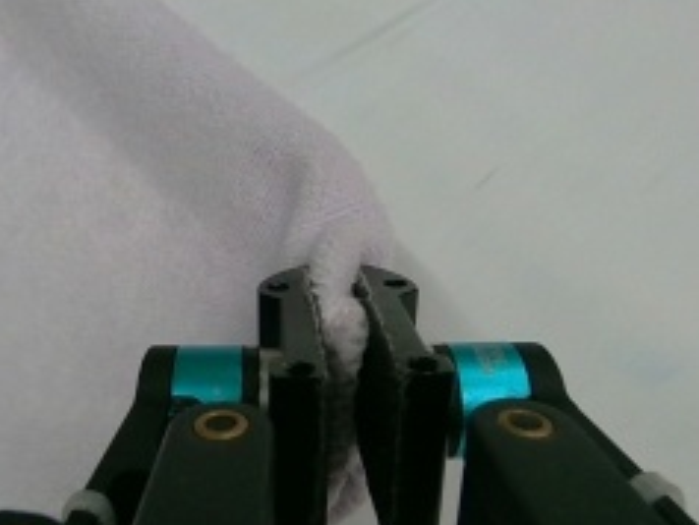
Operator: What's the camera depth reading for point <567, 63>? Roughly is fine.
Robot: 0.19 m
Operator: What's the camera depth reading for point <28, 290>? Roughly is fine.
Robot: 0.14 m
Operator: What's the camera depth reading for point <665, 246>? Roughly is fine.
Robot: 0.16 m
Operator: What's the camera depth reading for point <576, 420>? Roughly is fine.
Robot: 0.08 m
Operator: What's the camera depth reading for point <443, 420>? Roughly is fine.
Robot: 0.08 m
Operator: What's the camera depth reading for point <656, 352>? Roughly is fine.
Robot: 0.15 m
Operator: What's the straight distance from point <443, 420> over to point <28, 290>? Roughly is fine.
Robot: 0.11 m
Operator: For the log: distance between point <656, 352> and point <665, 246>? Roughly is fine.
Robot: 0.03 m
